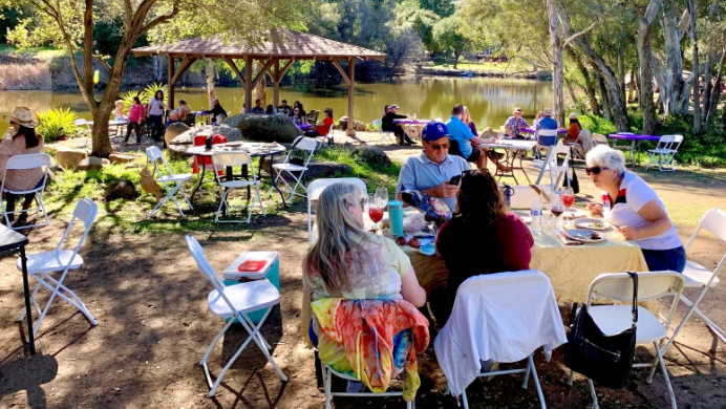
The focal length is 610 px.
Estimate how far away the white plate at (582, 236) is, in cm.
334.0
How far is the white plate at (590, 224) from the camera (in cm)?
359.4
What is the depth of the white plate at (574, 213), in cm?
382.4
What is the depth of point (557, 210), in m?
3.441
